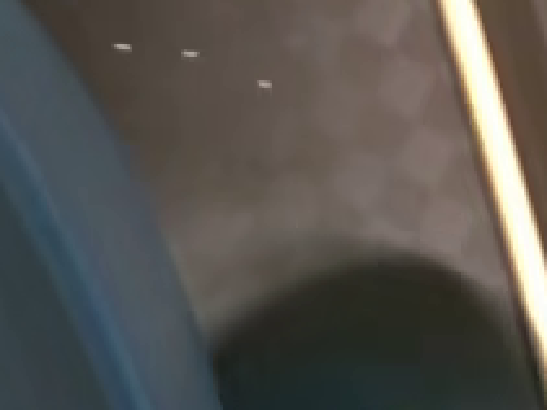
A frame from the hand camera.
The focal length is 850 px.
Input: How far back from the lens is the spot at (397, 403)?
A. 20 cm
B. 43 cm
Output: A. 20 cm
Input: Distance between the spot at (364, 86) and the spot at (273, 330) please
A. 12 cm
B. 6 cm
Output: B. 6 cm
Input: How far into the scene is the spot at (260, 9), counting from the camera?
A. 20 cm
B. 33 cm
Output: A. 20 cm
